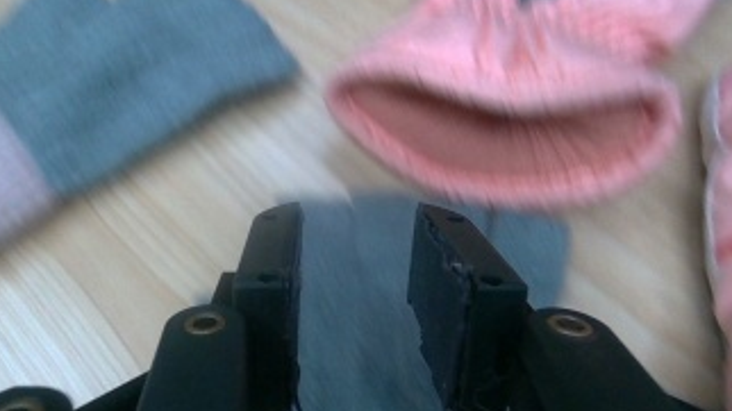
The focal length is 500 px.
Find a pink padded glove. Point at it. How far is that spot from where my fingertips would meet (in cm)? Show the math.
Where the fingertips would meet: at (347, 253), depth ~ 11.2 cm
Pink padded glove: at (505, 98), depth ~ 13.4 cm
Ahead = object depth - fingertip depth = 13.4 - 11.2 = 2.2 cm
Right of the fingertips ~ 4.5 cm
Down from the fingertips ~ -4.1 cm
Distance = sqrt(ahead**2 + right**2 + down**2) = sqrt(2.2**2 + 4.5**2 + (-4.1)**2) = 6.5 cm
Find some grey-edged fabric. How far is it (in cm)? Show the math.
Pixel: (180, 48)
Opposite edges: (25, 143), (247, 5)
Apparent span = sqrt((247 - 25)**2 + (143 - 5)**2) = 261 px
True span ~ 10.1 cm
Distance = focal length * true span / apparent span = 500 * 10.1 / 261 = 19.3 cm
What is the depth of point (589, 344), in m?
0.067
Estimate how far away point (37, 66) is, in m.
0.188
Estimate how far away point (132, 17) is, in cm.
19.9
